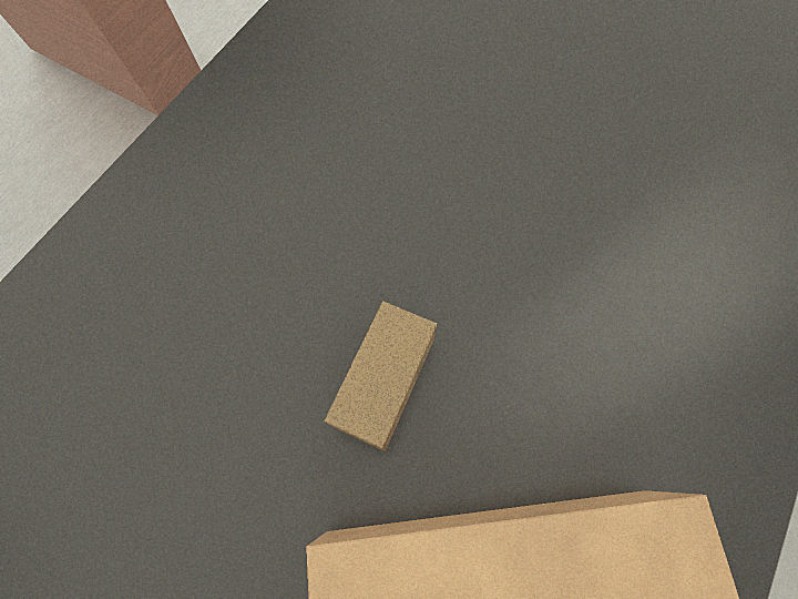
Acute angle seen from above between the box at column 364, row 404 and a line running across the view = 66 deg
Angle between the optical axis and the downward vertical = 20 deg
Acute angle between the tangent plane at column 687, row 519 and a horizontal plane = 0 deg
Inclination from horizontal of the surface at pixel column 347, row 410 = 0 deg
